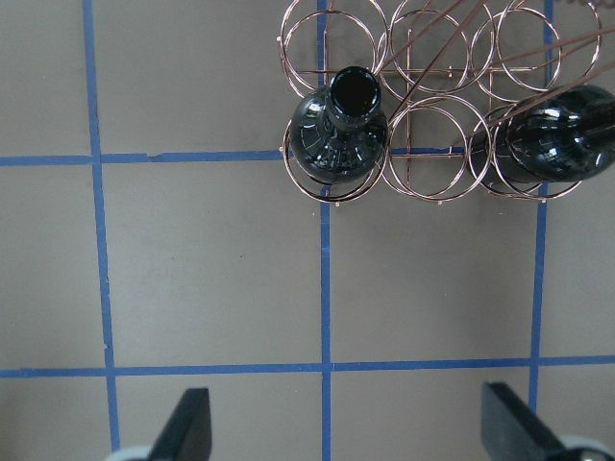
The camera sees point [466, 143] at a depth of 0.428 m.
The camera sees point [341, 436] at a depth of 0.515 m.
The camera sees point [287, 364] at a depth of 0.504 m.
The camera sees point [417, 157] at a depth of 0.477 m.
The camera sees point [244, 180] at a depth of 0.479 m.
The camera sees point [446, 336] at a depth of 0.502 m.
